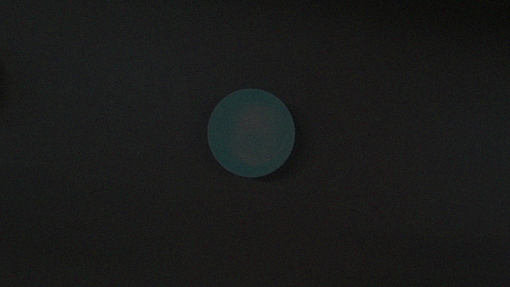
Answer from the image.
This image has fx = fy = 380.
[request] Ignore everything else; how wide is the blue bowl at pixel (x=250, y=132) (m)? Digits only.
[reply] 0.124
